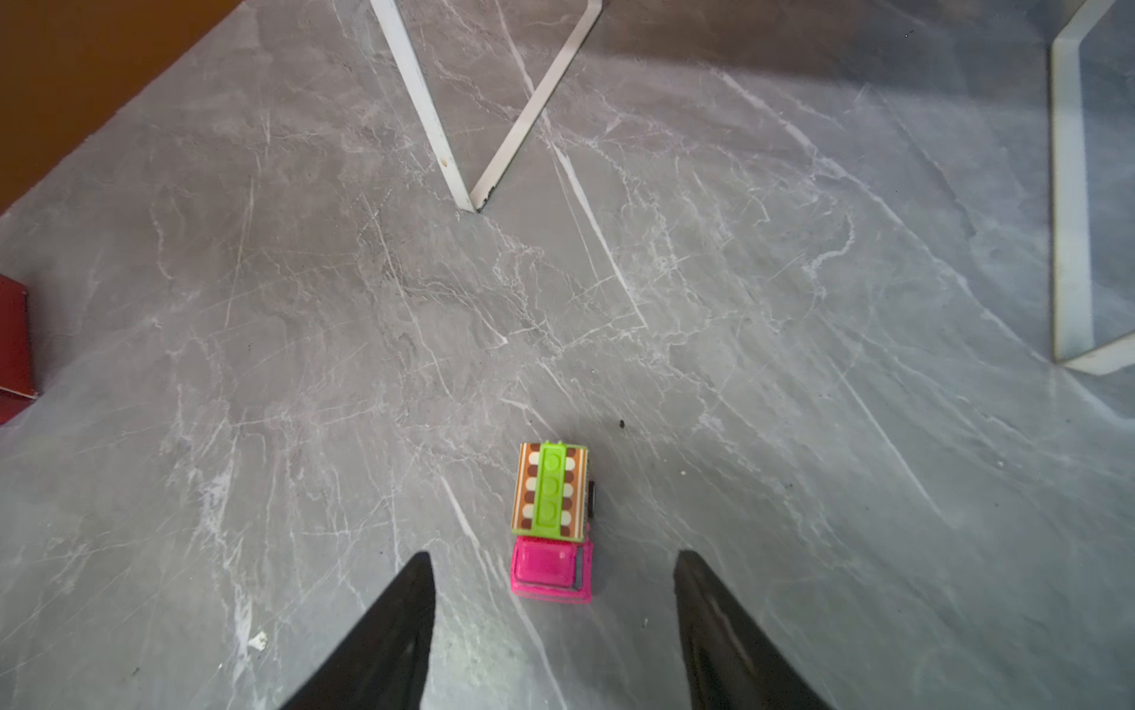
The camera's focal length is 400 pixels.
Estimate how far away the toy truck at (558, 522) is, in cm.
13.7
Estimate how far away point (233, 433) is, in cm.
20.2
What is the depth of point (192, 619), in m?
0.168
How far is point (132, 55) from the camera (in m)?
0.366
